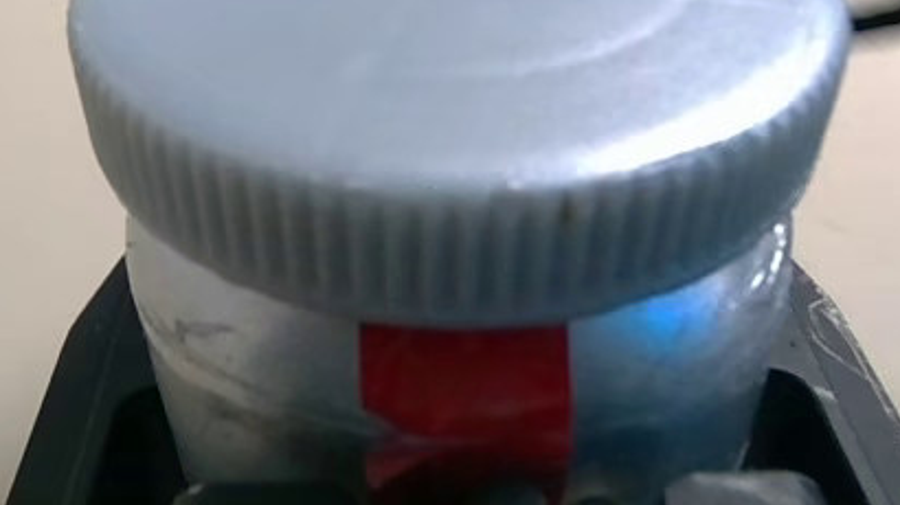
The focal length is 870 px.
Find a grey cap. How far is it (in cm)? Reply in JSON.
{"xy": [514, 91], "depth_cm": 5.9}
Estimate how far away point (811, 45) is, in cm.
6.3
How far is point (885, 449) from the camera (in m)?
0.07
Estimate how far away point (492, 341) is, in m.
0.06
